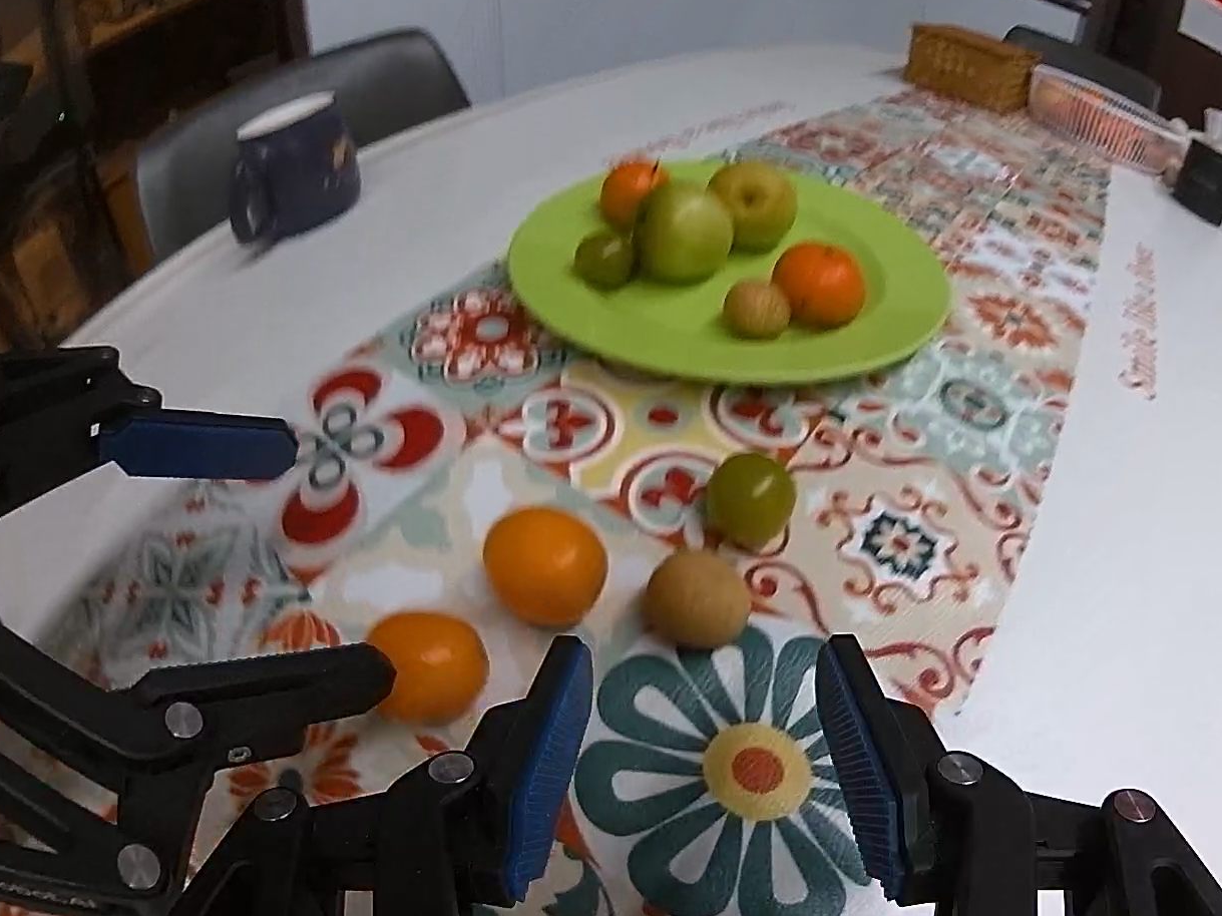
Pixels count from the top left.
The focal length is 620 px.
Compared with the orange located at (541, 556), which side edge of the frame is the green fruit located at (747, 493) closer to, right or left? Right
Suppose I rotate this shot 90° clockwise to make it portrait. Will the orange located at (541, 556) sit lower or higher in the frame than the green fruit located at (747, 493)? Higher
